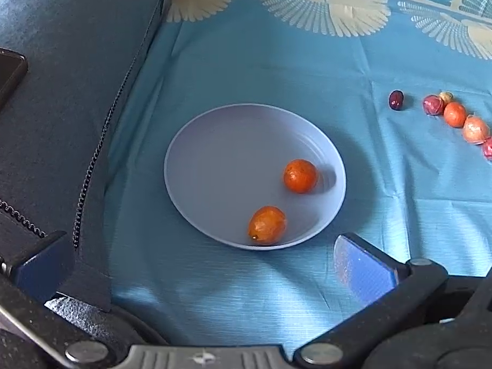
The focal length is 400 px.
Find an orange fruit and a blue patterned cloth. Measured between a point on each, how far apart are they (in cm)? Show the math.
Orange fruit: pixel (267, 225), depth ≈ 36.7 cm
Blue patterned cloth: pixel (252, 28), depth ≈ 64.2 cm
Difference across the image ≈ 26.4 cm
Depth difference = 64.2 − 36.7 = 27.5 cm
Straight-line distance = √(difference across the image² + depth difference²) = √(26.4² + 27.5²) = 38.1 cm
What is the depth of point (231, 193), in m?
0.42
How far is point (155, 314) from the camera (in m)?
0.34
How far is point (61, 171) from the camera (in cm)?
33.9
